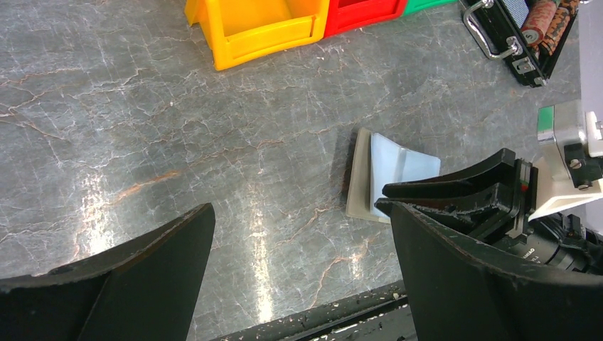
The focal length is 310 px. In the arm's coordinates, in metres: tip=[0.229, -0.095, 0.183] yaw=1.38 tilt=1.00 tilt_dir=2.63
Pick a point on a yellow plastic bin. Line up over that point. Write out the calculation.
Yellow plastic bin: at (237, 42)
Where the gripper would land: (226, 198)
Offset right in the picture ≈ -0.002 m
Offset up in the picture ≈ 0.136 m
Picture right, in the arm's axes = (cos(yaw), sin(yaw)) = (cos(1.38), sin(1.38)) = (0.190, 0.982)
Picture up, in the arm's axes = (-sin(yaw), cos(yaw)) = (-0.982, 0.190)
Move = offset right · picture right + offset up · picture up = -0.002 · (0.190, 0.982) + 0.136 · (-0.982, 0.190) = (-0.134, 0.024) m
Target = tip + move = (0.229, -0.095) + (-0.134, 0.024) = (0.095, -0.071) m
Length of the move = √((-0.134)² + 0.024²) = 0.136 m
Lined up before moving (within 0.02 m)? 0.136 ≥ 0.02, so no
